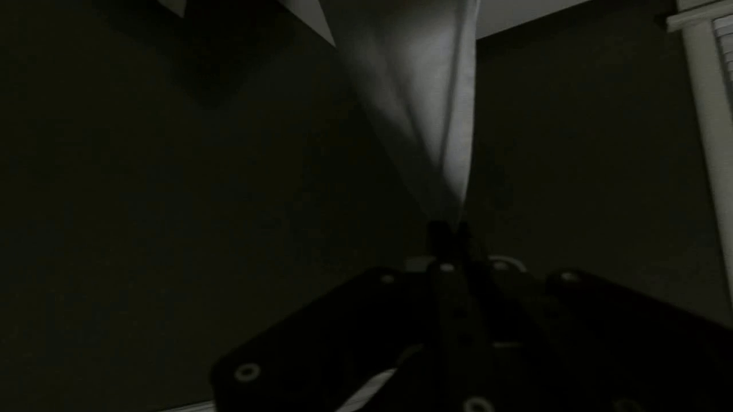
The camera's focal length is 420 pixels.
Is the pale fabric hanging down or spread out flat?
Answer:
Hanging down
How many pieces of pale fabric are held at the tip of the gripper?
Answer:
There is one piece of pale fabric.
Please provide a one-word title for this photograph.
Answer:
Grasp
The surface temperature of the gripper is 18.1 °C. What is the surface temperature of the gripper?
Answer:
18.1 °C
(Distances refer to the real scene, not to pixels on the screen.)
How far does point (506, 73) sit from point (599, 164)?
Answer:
352 mm
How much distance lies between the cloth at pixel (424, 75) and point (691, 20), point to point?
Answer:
1095 mm
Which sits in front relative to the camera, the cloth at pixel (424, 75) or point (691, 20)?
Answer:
the cloth at pixel (424, 75)
